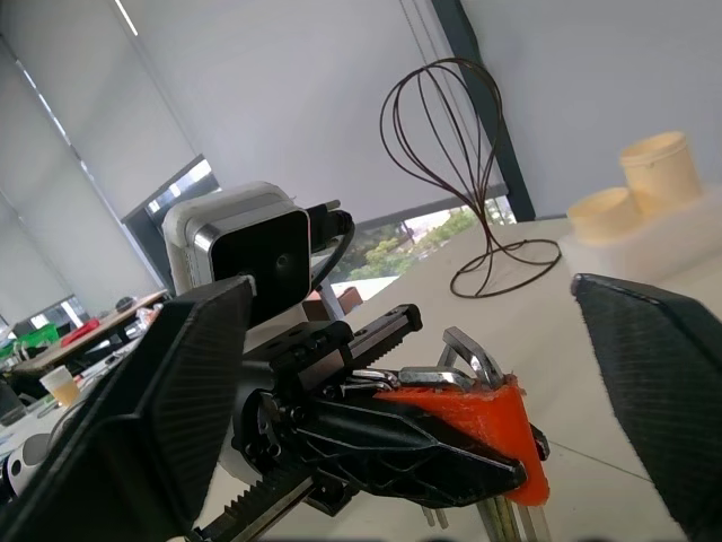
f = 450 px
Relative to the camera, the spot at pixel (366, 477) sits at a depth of 0.119 metres.
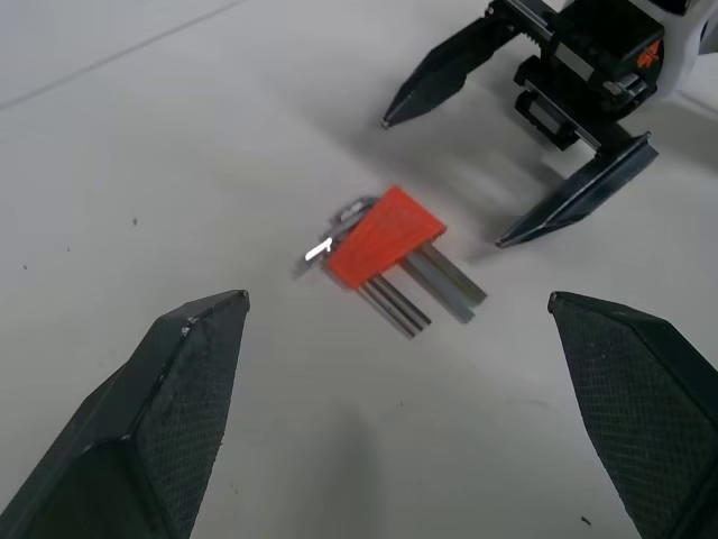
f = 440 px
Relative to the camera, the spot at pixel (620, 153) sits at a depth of 0.176 metres.
